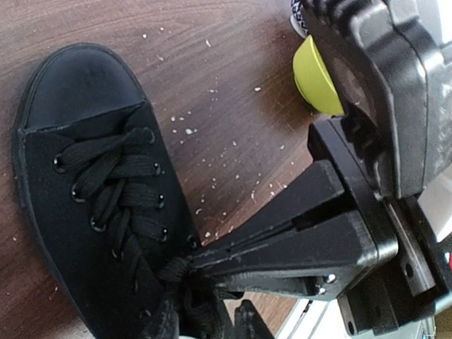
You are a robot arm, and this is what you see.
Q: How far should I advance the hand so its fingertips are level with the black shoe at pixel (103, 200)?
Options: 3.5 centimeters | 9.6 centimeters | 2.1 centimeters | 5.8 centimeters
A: 3.5 centimeters
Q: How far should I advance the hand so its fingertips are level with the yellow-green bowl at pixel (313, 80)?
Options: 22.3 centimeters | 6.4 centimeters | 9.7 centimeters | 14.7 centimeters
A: 22.3 centimeters
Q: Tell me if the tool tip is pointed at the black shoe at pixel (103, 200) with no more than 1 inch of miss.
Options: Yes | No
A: No
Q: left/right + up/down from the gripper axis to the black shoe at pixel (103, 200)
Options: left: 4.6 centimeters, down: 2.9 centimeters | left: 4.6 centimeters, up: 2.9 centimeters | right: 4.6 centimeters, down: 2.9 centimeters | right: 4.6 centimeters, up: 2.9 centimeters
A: left: 4.6 centimeters, up: 2.9 centimeters
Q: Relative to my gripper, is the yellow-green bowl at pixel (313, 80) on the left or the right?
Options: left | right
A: right
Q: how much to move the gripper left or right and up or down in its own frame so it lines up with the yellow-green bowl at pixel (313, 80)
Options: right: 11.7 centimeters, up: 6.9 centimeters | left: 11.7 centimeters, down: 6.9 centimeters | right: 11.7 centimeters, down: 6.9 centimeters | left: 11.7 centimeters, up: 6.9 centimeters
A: right: 11.7 centimeters, up: 6.9 centimeters
